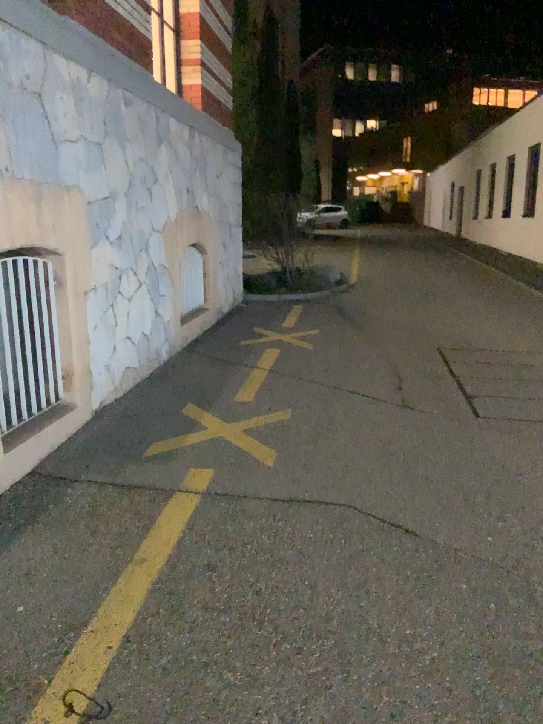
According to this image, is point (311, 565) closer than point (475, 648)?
No

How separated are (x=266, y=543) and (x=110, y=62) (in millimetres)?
3567

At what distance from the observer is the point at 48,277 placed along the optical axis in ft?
11.7

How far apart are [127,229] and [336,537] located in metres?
2.94

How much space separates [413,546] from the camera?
2.70m

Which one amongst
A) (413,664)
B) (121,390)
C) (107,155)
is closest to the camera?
(413,664)

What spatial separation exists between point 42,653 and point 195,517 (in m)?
1.00

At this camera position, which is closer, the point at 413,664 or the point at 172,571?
the point at 413,664

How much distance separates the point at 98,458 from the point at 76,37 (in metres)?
2.63

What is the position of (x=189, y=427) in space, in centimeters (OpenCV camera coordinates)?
(-54, 49, 402)

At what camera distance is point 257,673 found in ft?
6.38

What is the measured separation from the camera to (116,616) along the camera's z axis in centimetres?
220

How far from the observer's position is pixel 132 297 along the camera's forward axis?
4.79 meters

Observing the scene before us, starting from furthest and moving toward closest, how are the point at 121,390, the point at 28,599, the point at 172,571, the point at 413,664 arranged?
1. the point at 121,390
2. the point at 172,571
3. the point at 28,599
4. the point at 413,664

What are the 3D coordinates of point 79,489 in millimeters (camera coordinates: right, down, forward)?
(-1003, 709, 3146)

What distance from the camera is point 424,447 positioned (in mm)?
3748

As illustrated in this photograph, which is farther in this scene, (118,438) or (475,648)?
(118,438)

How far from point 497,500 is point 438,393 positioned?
5.79 feet

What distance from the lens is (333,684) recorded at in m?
1.91

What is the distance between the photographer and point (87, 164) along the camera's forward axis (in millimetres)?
3953

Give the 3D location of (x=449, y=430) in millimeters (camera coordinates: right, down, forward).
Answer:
(1205, 510, 4031)

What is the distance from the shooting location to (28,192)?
3250mm

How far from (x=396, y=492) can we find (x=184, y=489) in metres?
1.12
